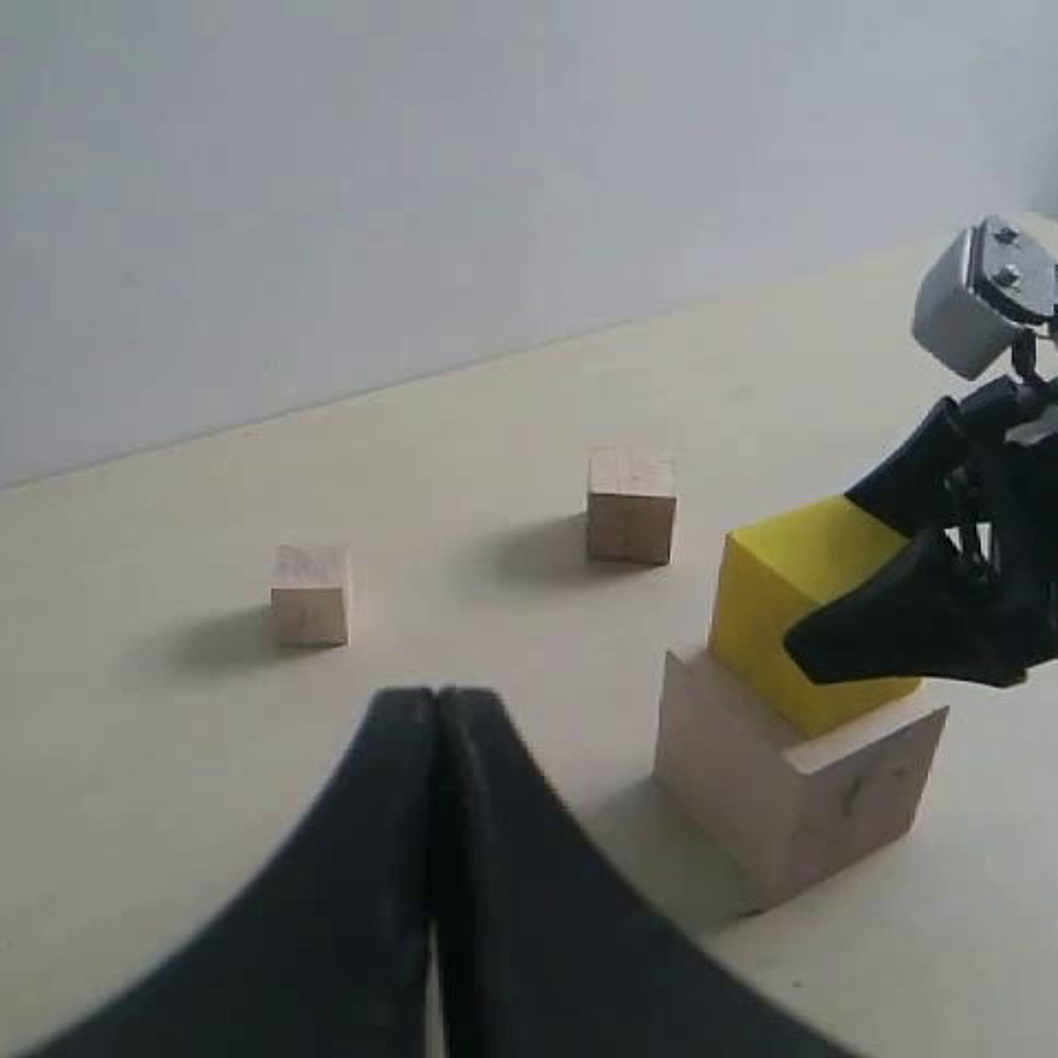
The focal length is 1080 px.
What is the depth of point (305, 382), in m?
0.791
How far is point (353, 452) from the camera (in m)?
0.750
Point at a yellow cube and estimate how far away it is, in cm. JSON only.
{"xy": [799, 560], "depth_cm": 40.6}
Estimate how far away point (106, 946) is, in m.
0.446
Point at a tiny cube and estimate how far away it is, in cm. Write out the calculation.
Location: (309, 578)
Endpoints: (311, 545), (311, 644)
Span in the image = 644 - 545 = 99 px
Physical span ≈ 5.4 cm
Depth = focal length · physical span / span in the image = 1080 · 5.4 / 99 = 58.9 cm
